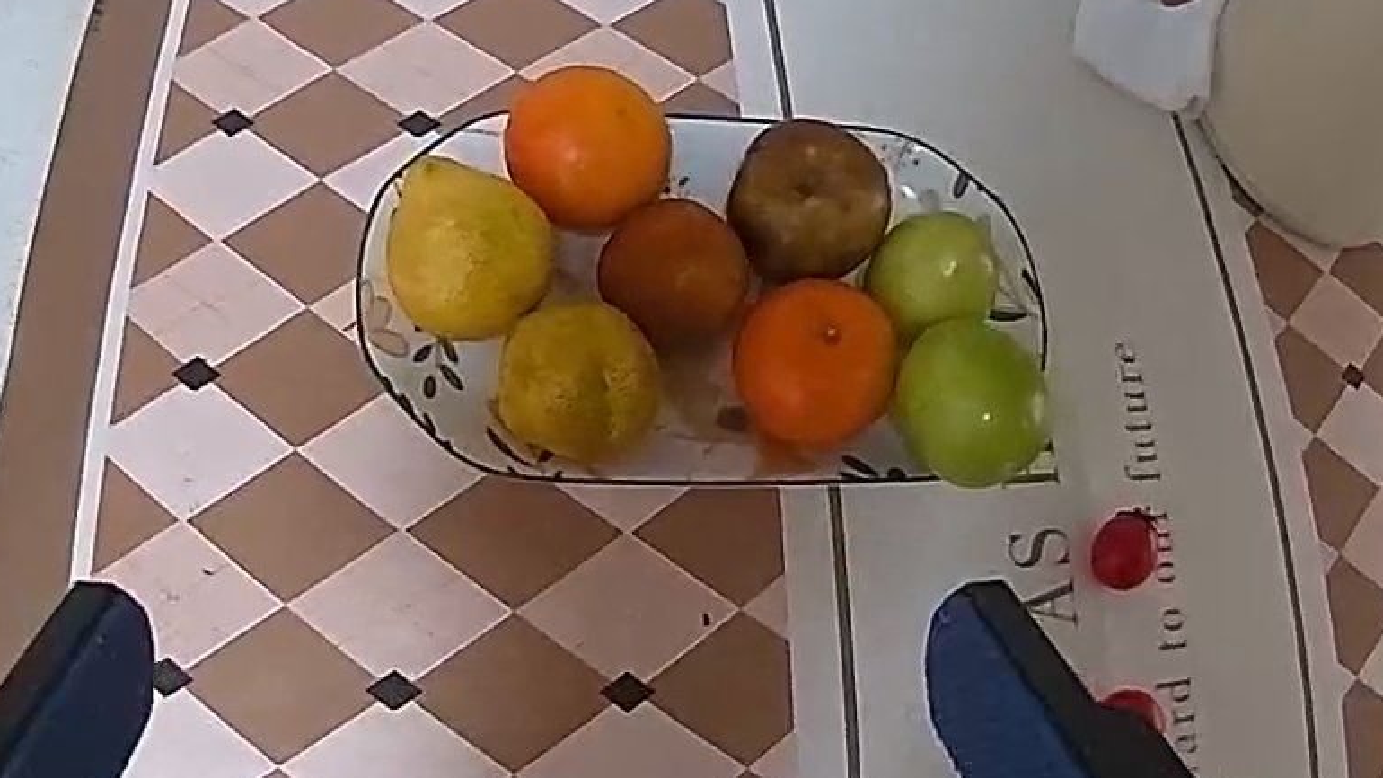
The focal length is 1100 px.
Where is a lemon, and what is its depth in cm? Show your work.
Pixel: (471, 254)
Edge pixels: (447, 339), (489, 175)
Size in pixels = sqrt((489 - 447)**2 + (339 - 175)**2) = 169 px
Physical size ~ 6.0 cm
Depth = focal length * physical size / size in pixels = 1100 * 6.0 / 169 = 39.1 cm
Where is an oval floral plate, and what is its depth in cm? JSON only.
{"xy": [701, 441], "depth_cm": 40.7}
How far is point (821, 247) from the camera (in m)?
0.402
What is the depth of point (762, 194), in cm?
40.7
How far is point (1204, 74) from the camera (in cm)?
48.8
